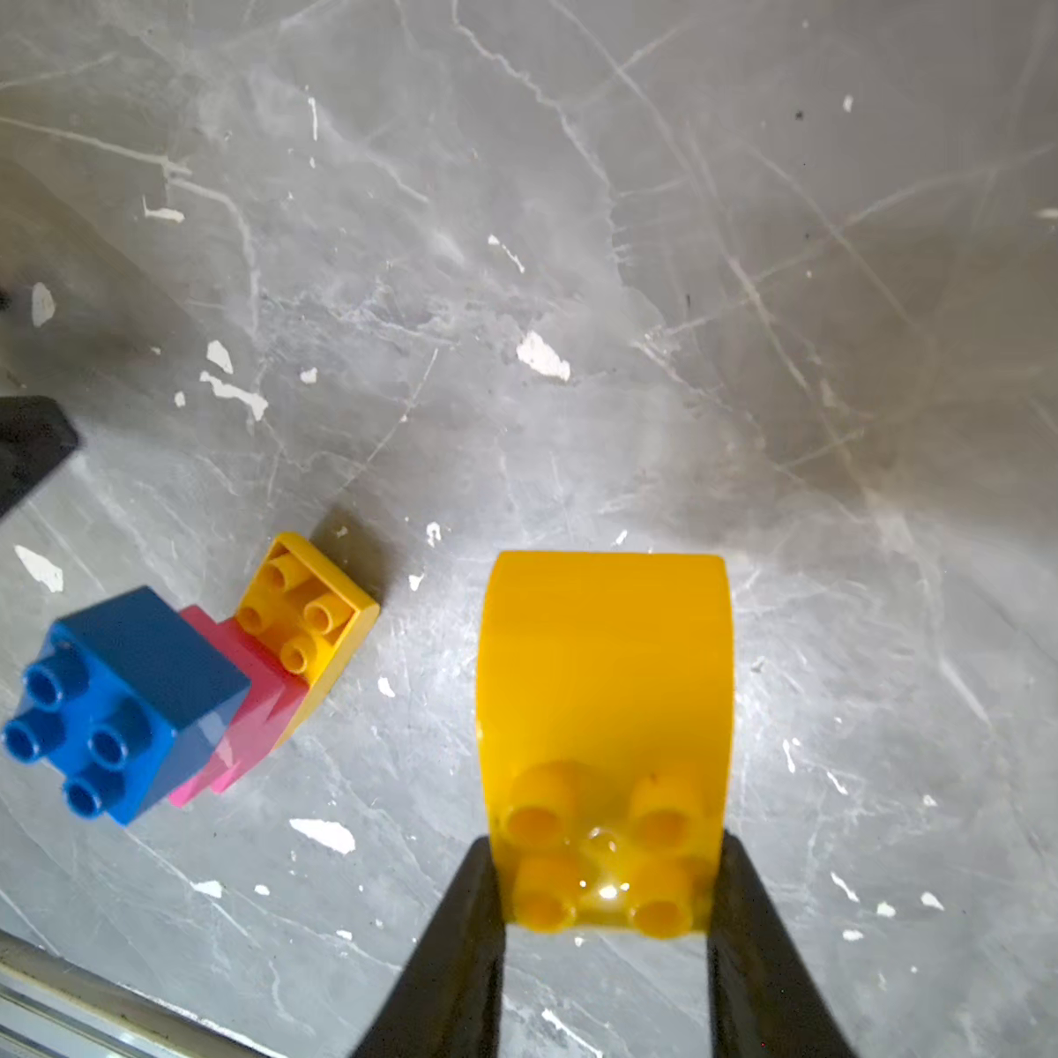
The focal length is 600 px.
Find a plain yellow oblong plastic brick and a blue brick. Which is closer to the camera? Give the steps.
Plain yellow oblong plastic brick: at (608, 633), depth ≈ 7.4 cm
Blue brick: at (132, 692), depth ≈ 11.5 cm
Comparison: 7.4 < 11.5
Closer: plain yellow oblong plastic brick
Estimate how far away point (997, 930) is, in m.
0.172
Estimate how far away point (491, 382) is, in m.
0.166
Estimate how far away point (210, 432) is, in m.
0.189
